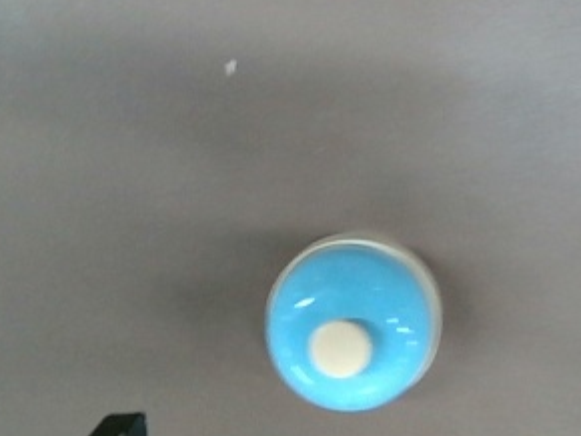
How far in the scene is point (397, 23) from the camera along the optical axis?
0.280m

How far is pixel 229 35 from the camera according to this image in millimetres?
295

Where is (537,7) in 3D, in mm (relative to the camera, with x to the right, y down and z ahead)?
(90, -77, 268)

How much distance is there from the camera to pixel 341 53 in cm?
28.6

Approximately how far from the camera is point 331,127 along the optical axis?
292 millimetres

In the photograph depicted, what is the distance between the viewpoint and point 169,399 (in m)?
0.324

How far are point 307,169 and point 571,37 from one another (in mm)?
110

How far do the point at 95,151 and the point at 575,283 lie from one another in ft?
0.625

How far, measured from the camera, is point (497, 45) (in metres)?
0.273

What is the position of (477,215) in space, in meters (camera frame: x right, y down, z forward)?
(0.070, -0.001, 0.286)

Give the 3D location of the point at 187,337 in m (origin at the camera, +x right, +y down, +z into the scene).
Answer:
(-0.039, 0.046, 0.319)

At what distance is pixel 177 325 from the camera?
1.046ft

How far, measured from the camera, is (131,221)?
0.316 metres

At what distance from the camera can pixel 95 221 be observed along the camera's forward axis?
319 millimetres

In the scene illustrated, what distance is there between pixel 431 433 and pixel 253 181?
0.119 meters

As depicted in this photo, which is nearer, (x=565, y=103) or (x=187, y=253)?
(x=565, y=103)

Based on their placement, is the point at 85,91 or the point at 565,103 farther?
the point at 85,91

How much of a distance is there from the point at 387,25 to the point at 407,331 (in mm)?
111

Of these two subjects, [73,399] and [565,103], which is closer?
[565,103]

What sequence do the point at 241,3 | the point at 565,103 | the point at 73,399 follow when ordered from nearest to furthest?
1. the point at 565,103
2. the point at 241,3
3. the point at 73,399

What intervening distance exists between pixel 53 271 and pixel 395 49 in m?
0.160

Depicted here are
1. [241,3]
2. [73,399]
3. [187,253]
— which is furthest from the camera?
[73,399]

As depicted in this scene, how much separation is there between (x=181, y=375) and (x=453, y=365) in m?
0.107
